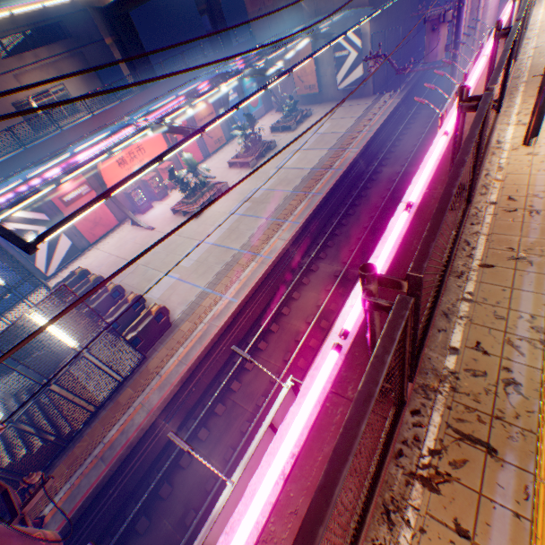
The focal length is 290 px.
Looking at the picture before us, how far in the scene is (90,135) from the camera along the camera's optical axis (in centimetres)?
1614

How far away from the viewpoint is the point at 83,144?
45.7ft

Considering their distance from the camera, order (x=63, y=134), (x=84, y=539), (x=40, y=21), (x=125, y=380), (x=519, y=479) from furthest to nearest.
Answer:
(x=40, y=21), (x=63, y=134), (x=125, y=380), (x=84, y=539), (x=519, y=479)

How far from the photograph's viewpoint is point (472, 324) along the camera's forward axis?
346 centimetres

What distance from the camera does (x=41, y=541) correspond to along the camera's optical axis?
10.6 feet

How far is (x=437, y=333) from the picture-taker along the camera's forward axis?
3467mm

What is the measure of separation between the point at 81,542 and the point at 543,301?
13672mm

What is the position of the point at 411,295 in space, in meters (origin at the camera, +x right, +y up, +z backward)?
(0.73, -0.12, -1.51)

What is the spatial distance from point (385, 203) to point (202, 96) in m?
11.8

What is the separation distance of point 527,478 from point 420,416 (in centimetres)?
84

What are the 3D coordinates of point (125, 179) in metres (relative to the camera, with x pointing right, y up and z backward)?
(-4.86, 3.08, -9.42)

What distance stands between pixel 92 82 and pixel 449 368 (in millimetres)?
48828

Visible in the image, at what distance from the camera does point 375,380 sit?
3.62 feet

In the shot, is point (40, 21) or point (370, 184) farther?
point (40, 21)

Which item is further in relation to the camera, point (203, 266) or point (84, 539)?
point (203, 266)

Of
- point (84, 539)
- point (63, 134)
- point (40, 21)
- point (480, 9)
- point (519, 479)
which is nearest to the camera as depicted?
point (519, 479)

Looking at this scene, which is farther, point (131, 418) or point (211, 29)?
point (211, 29)

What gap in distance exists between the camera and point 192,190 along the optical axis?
20225mm

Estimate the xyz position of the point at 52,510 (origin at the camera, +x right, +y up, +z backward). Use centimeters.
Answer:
(-702, -758, -922)

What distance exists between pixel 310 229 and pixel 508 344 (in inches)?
560

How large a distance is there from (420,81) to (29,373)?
38.9 meters

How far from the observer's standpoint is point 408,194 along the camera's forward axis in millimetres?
5179

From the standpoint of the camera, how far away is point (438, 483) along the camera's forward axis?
2.57 meters
